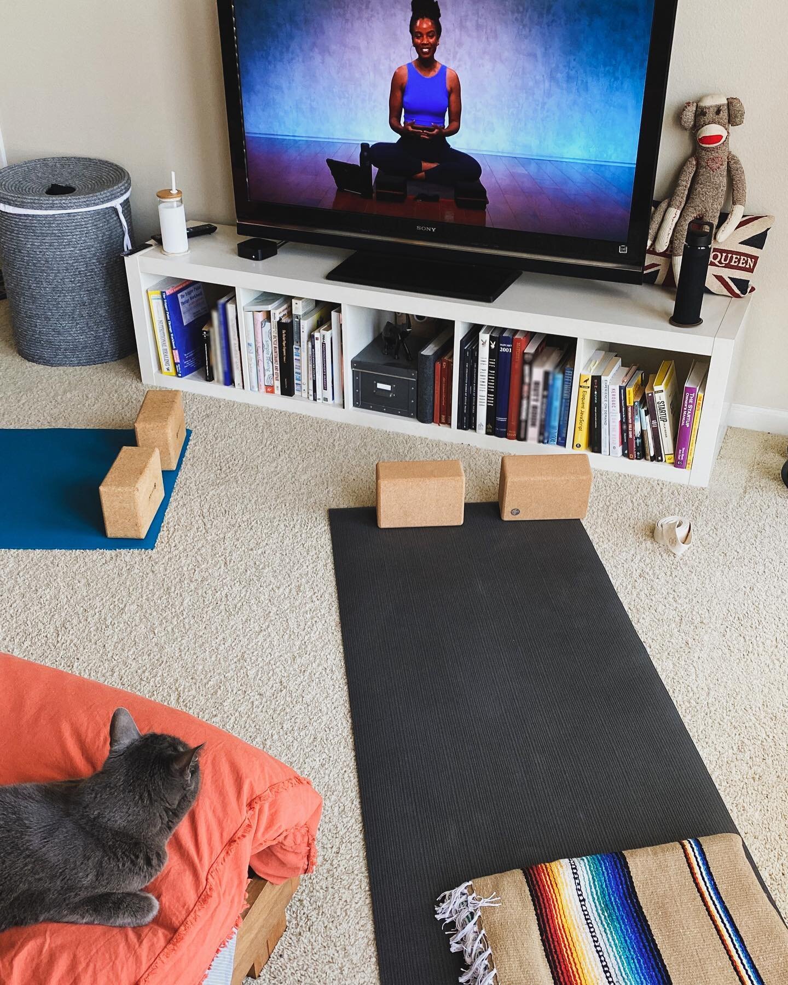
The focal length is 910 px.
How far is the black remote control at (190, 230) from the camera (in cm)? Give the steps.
Edges: (147, 240), (216, 226)
Actual span parallel to the image plane: about 23.6 cm
Span in the image = sqrt((216 - 147)^2 + (240 - 226)^2) = 70 px
Depth = focal length * actual span / span in the image = 910 * 23.6 / 70 = 306.8 cm
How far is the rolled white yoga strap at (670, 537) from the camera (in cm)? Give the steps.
Edges: (676, 515), (676, 554)
Actual span parallel to the image plane: about 9.7 cm
Span in the image = 554 - 515 = 39 px
Depth = focal length * actual span / span in the image = 910 * 9.7 / 39 = 226.3 cm
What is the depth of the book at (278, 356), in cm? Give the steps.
Edges: (281, 304), (283, 395)
Actual span parallel to the image plane: about 28.6 cm
Span in the image = sqrt((283 - 281)^2 + (395 - 304)^2) = 91 px
Depth = focal length * actual span / span in the image = 910 * 28.6 / 91 = 286.0 cm
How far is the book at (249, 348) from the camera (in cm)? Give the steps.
Edges: (245, 305), (251, 391)
Actual span parallel to the image plane: about 27.3 cm
Span in the image = sqrt((251 - 245)^2 + (391 - 305)^2) = 86 px
Depth = focal length * actual span / span in the image = 910 * 27.3 / 86 = 288.9 cm
